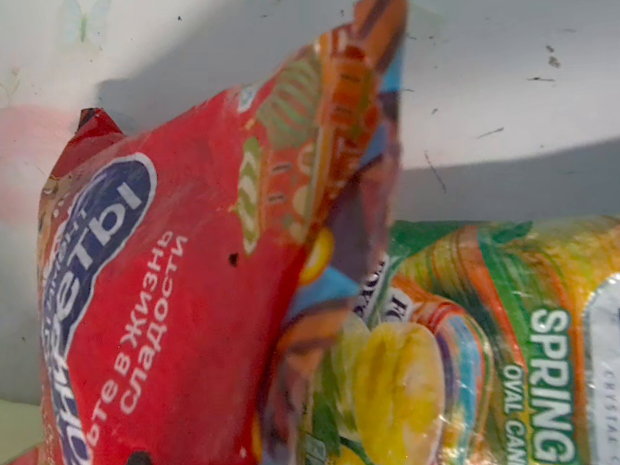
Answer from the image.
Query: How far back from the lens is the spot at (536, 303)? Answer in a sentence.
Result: I'd say 18.1 cm.
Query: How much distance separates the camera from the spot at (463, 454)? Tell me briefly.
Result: Approximately 18.6 cm.
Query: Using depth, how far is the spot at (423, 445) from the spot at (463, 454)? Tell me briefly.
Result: Best guess: 1.2 cm.
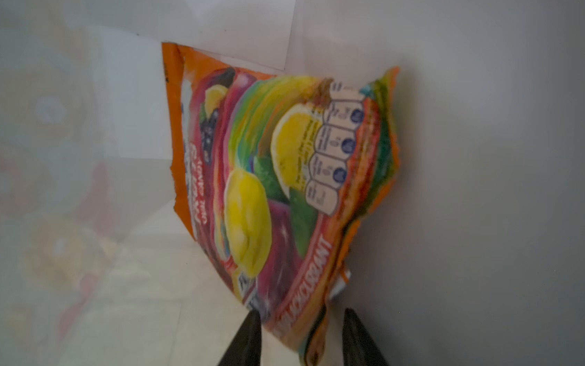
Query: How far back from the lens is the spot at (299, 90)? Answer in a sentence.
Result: I'd say 8.2 cm.
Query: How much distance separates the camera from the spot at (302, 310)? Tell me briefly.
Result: Approximately 8.4 cm.
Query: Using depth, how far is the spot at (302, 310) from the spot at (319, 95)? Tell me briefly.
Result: Best guess: 7.0 cm.
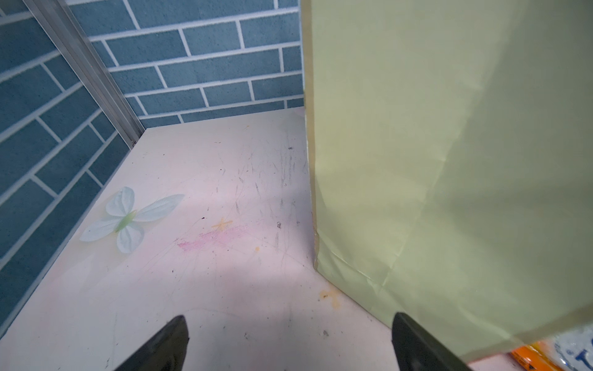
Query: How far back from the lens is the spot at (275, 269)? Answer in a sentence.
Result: I'd say 19.4 cm.
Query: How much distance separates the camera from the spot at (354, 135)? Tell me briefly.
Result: Approximately 8.6 cm.
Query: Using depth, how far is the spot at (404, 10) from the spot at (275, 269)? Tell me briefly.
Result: Best guess: 18.1 cm.
